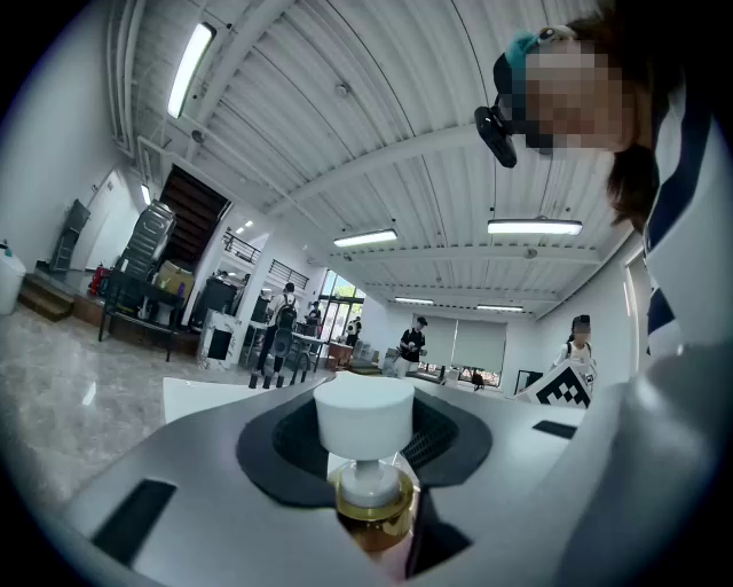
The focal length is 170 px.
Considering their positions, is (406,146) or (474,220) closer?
(406,146)

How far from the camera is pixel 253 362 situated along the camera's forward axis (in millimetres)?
2901

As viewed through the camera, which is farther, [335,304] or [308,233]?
[335,304]

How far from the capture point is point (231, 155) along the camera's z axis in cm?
174.8

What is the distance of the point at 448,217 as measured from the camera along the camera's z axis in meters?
2.178

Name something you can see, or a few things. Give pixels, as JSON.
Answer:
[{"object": "white pump cap", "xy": [363, 416]}]

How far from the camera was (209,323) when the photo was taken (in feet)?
6.172

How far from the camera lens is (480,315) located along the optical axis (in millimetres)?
4761

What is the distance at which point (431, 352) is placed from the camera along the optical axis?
508.2 cm

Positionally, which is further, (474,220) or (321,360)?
(321,360)

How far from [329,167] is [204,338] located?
9.235ft

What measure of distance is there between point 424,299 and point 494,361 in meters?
2.911

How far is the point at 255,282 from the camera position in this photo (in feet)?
9.258

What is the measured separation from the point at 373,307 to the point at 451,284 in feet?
8.320

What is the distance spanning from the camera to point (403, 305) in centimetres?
531.9

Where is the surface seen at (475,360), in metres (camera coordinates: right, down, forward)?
(3.435, 2.047, 4.522)

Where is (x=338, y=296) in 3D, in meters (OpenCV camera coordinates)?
(-0.798, 0.101, 5.629)

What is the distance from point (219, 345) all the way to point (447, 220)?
12.198ft
